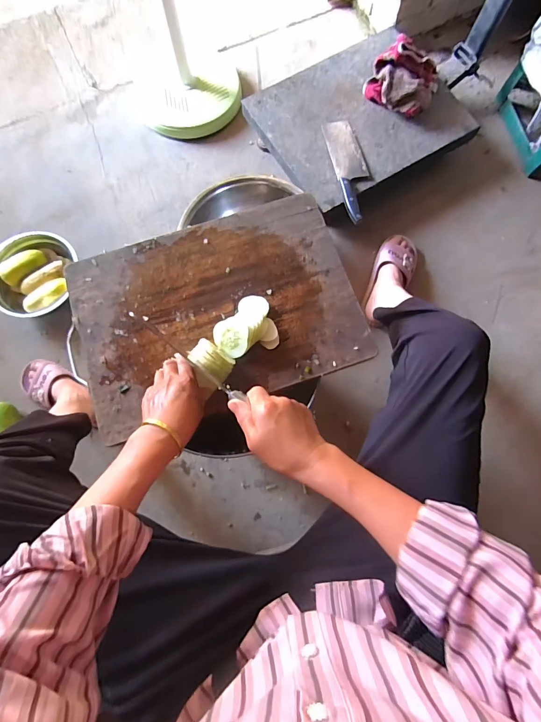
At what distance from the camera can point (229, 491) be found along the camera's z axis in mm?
826

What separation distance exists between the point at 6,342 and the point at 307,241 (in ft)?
2.88

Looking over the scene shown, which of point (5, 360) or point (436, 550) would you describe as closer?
point (436, 550)

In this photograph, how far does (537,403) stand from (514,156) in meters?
0.74

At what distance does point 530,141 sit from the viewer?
3.484 feet

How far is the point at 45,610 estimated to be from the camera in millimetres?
267

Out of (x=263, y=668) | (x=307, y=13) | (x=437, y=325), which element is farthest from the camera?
(x=307, y=13)

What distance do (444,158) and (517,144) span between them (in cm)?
27.0

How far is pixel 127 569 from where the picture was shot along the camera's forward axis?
32.8 centimetres

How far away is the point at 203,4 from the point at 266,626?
1.61m

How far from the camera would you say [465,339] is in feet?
1.49

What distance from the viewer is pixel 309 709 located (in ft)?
0.61

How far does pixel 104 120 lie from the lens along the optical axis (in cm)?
106.7

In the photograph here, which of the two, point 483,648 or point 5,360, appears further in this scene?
point 5,360

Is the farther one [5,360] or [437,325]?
[5,360]

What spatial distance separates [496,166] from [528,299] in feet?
1.43

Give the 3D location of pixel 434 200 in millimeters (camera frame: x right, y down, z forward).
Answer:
(477, -466, 1012)

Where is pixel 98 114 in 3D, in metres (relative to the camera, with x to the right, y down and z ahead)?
(-0.529, -0.758, 1.074)

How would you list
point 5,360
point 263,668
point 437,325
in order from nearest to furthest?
point 263,668 < point 437,325 < point 5,360

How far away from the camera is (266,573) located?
441 mm

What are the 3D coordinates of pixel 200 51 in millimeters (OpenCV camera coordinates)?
(-228, -1002, 1131)

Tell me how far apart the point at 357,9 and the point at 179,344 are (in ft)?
4.18

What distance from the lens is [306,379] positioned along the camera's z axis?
1.789ft
